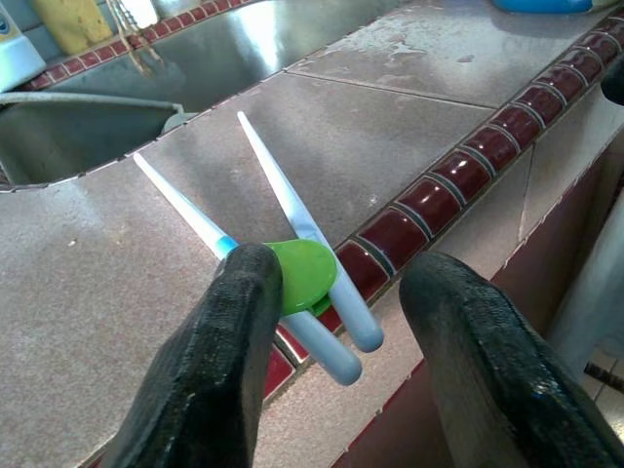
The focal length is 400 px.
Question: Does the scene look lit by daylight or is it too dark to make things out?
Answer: Bright, daylight-like lighting

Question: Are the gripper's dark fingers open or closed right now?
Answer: The gripper is open, with a clear gap between its fingers.

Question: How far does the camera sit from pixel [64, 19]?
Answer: Pixel [64, 19] sits 18.2 in from the camera.

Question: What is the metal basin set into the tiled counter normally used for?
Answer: Washing things

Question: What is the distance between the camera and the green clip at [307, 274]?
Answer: The z-distance from the camera to the green clip at [307, 274] is 4.3 in.

